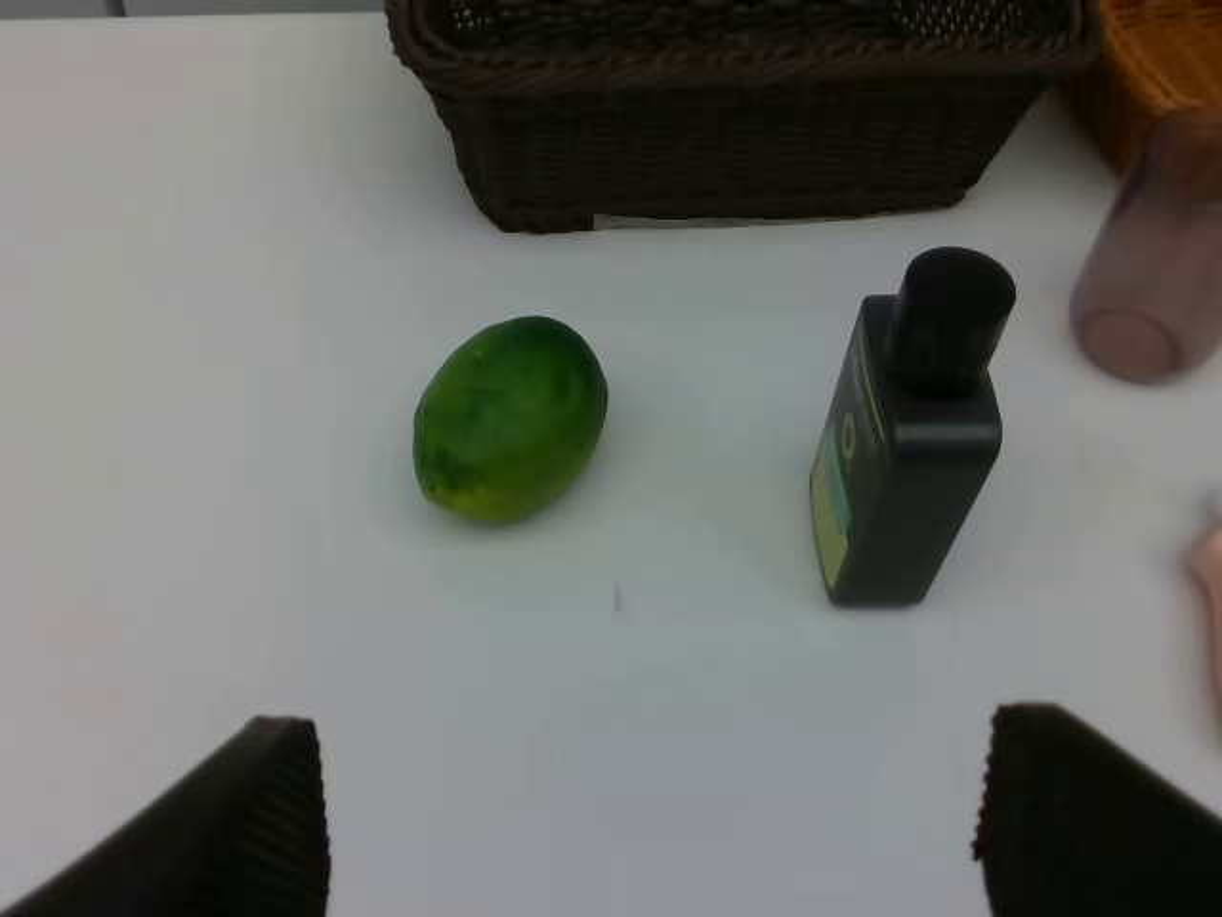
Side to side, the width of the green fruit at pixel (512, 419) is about 6.3 cm.
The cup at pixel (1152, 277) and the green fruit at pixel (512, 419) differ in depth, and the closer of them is the green fruit.
